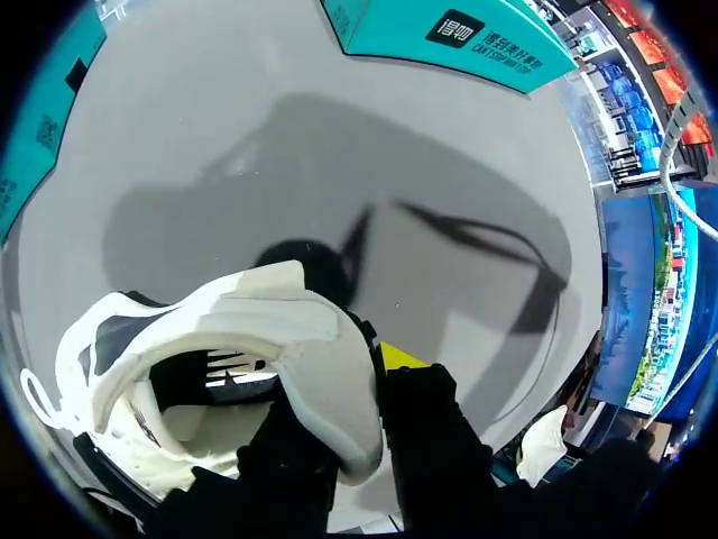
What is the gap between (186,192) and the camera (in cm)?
14.6

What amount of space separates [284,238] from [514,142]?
0.329m

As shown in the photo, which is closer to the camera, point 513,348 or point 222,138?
point 222,138

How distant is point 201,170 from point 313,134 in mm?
99

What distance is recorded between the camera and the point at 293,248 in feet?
0.571

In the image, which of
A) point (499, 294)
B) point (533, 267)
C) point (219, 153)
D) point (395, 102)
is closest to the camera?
point (219, 153)

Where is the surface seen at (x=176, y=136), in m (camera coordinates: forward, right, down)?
(0.139, -0.164, -0.107)

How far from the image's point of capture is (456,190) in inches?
8.75

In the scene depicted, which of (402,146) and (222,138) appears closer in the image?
(222,138)

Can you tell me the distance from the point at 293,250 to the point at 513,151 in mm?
311

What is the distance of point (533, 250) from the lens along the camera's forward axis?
0.266 metres

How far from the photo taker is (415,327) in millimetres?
206

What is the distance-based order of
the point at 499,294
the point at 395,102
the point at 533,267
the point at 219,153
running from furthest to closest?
the point at 533,267 → the point at 499,294 → the point at 395,102 → the point at 219,153

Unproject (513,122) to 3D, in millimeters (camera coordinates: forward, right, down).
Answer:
(268, 228, -207)

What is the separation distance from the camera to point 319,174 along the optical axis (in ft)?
0.593

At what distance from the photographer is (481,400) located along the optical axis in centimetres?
23.7

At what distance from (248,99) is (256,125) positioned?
33 mm

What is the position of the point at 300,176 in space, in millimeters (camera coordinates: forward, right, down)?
(176, -50, -64)

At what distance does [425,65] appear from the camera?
218mm

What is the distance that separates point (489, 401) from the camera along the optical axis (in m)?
0.242

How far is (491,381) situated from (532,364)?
0.102m

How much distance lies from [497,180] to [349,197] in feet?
0.614

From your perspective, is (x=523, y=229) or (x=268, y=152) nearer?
(x=268, y=152)
